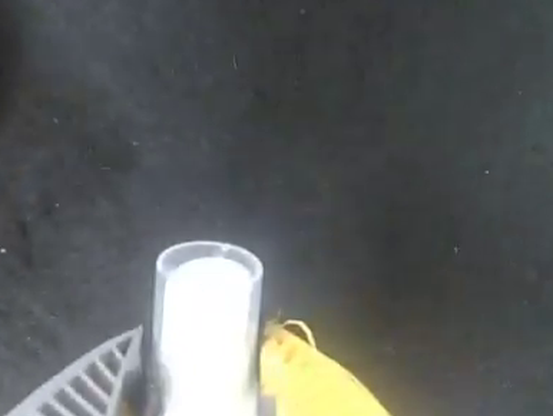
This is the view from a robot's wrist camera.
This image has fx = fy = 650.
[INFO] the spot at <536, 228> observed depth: 7.9 in
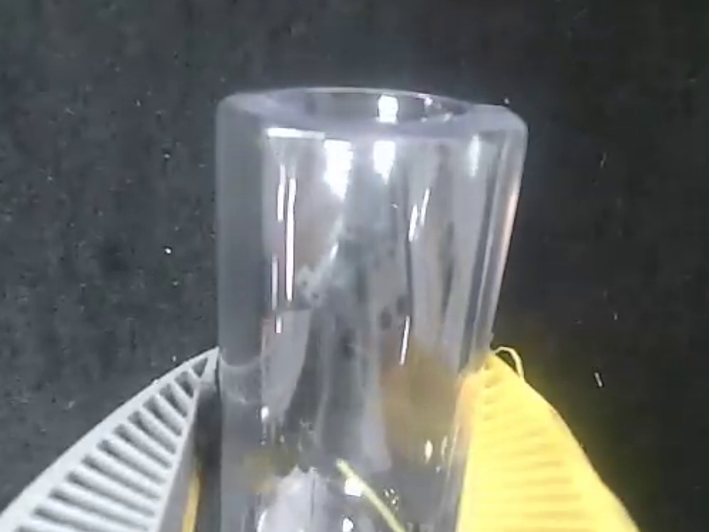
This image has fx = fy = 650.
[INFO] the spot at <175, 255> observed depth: 5.3 in
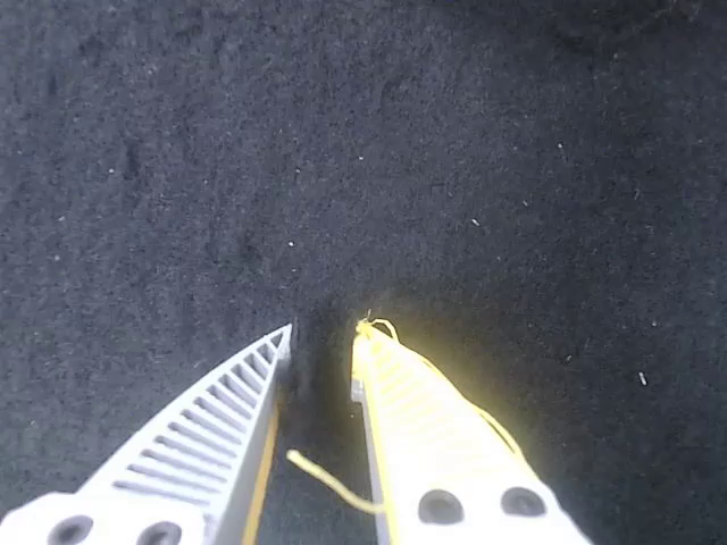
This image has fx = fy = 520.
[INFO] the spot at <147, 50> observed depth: 5.5 in
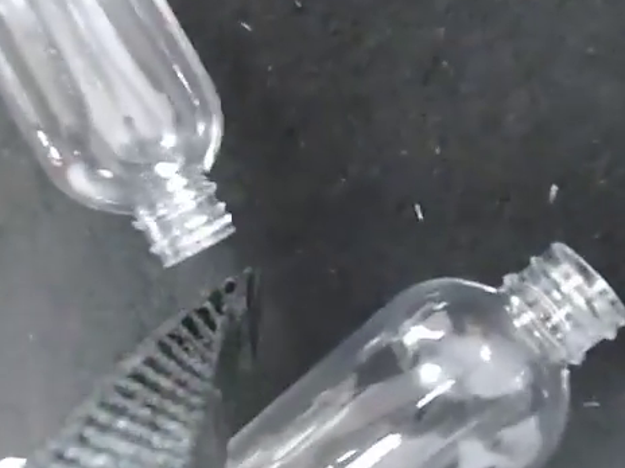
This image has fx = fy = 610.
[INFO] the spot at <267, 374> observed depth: 6.5 in
